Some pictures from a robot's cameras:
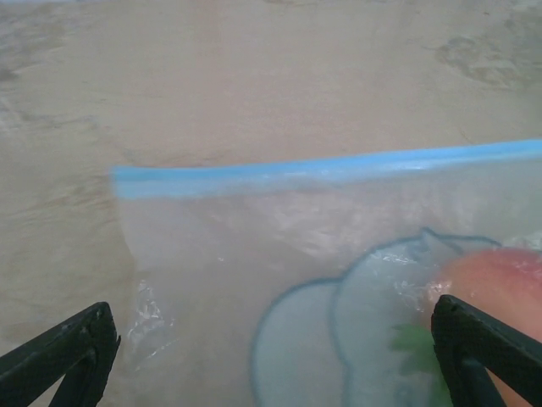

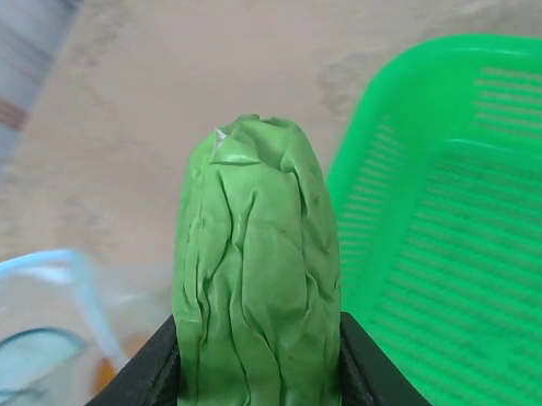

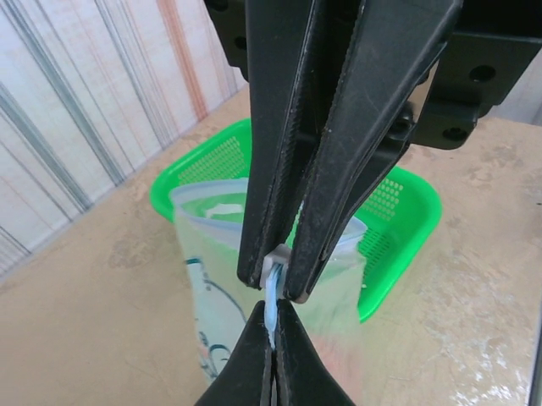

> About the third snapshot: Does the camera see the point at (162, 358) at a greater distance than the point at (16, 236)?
No
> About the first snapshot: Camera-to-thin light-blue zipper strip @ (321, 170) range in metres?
0.205
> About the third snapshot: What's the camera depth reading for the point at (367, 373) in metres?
0.380
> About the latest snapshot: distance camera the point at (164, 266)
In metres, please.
0.519
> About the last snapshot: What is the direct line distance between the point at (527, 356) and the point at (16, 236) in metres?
0.771
